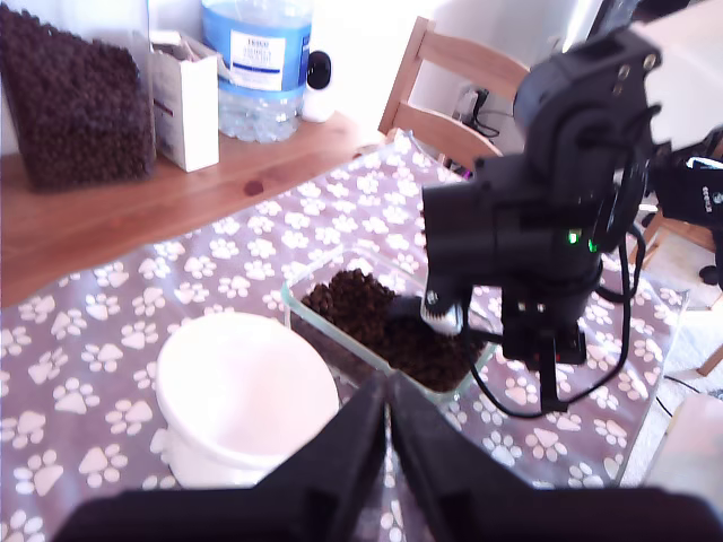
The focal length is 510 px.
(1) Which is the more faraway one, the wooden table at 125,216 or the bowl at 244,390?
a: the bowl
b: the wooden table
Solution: b
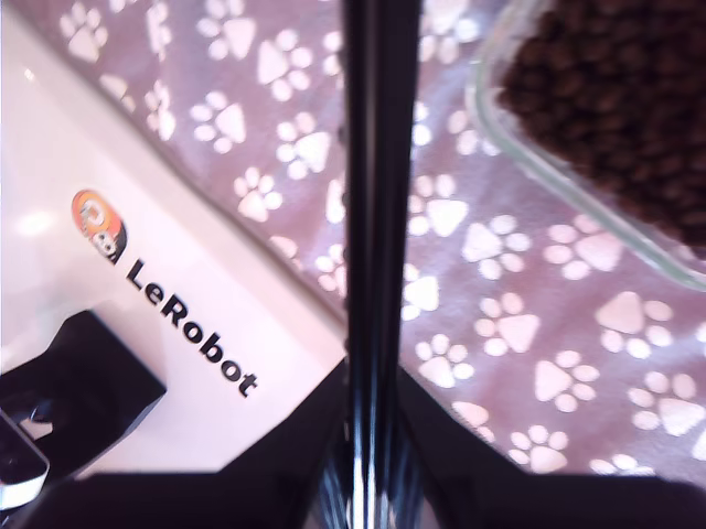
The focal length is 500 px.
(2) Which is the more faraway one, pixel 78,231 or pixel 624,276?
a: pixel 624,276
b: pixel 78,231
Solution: b
